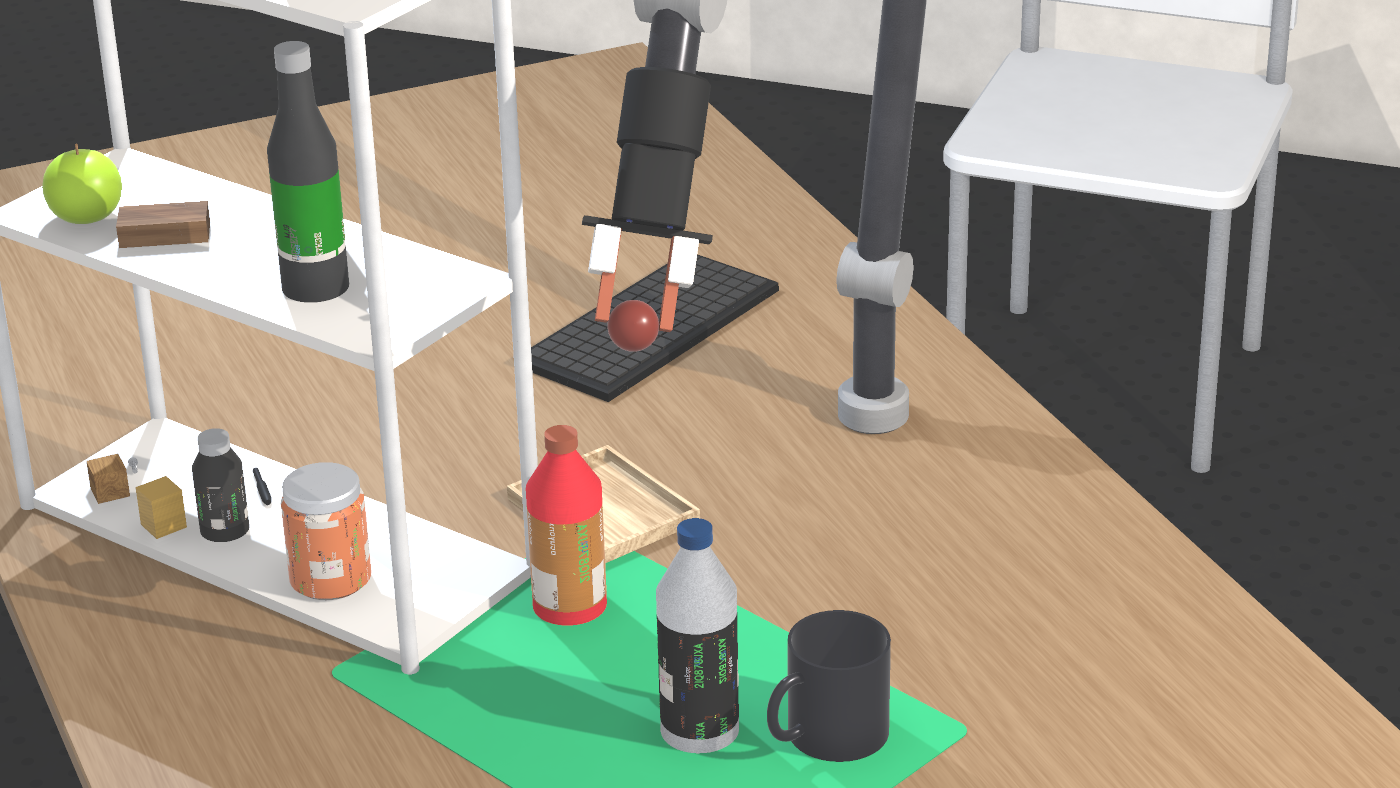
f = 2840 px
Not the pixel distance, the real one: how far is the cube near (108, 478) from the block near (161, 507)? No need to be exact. About 9 centimeters.
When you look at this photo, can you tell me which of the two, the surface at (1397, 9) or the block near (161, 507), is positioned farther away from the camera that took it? The surface at (1397, 9) is the farther one.
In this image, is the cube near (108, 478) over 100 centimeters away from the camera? Yes.
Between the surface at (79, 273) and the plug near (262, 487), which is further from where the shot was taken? Farther: the surface at (79, 273)
